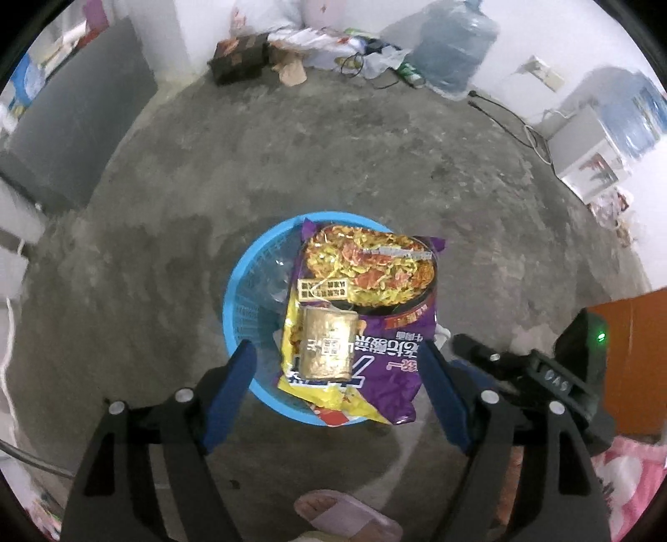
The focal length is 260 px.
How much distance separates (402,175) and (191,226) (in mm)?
503

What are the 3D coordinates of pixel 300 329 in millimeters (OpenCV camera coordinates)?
(-32, 49, 254)

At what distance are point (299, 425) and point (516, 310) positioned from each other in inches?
22.94

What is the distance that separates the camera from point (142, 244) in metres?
0.471

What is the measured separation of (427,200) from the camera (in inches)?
22.22

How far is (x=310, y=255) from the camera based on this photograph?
26.3 centimetres

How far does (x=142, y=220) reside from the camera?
482 mm

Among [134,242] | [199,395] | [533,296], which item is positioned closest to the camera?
[199,395]

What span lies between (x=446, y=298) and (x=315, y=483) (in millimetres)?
480

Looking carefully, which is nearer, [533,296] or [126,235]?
[126,235]

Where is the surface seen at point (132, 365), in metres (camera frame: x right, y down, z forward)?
(-0.435, 0.183, 0.410)

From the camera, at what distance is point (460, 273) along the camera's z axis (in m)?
0.533

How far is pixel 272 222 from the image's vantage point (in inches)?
20.10

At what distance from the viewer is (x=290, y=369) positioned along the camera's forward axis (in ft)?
0.827

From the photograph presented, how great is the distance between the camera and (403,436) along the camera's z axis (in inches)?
17.54

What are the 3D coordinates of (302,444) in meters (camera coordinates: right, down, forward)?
(-0.060, 0.318, 0.423)

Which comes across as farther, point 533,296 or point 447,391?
point 533,296

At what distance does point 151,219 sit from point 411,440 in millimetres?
763

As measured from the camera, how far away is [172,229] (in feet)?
1.594

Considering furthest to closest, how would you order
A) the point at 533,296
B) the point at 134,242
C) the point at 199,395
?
1. the point at 533,296
2. the point at 134,242
3. the point at 199,395

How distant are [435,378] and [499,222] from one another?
668 millimetres

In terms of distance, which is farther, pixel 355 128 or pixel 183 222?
pixel 355 128

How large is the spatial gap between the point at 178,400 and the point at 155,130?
84.5cm
